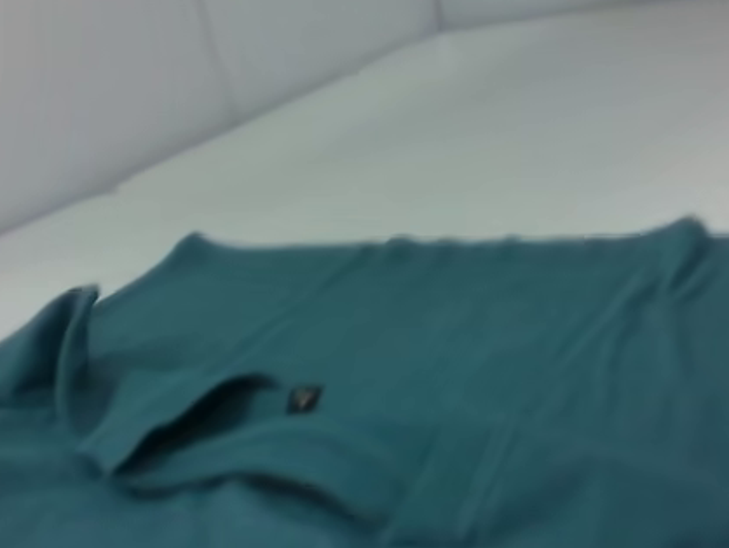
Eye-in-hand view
- range delta pixel (689,163) minus the shirt at (410,440): 25.6 cm
- camera range to pixel (4,447): 52.9 cm
- lens-to-pixel (367,74) distance: 134.3 cm
